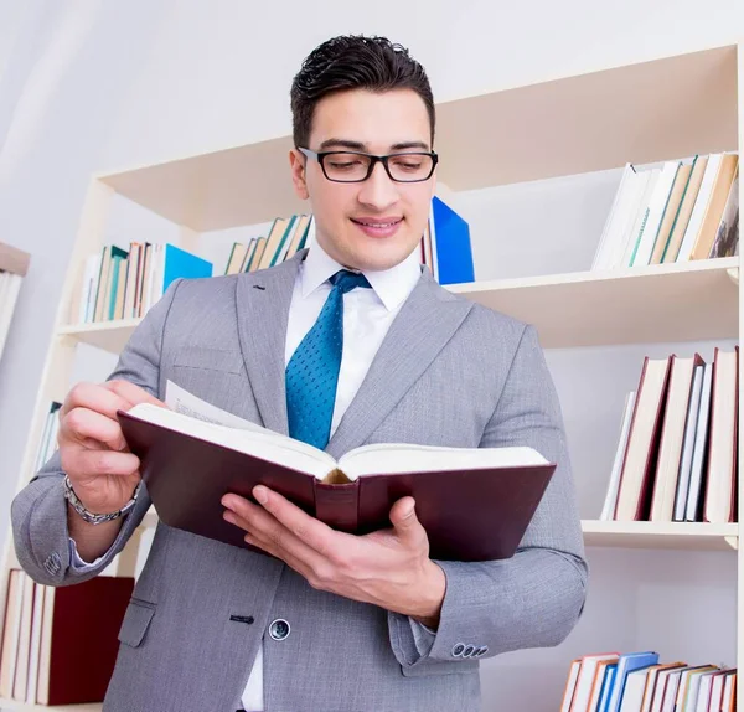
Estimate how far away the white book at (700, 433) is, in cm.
151.8
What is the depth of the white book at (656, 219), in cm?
168.2
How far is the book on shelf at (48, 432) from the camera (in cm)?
218.4
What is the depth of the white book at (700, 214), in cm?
163.3
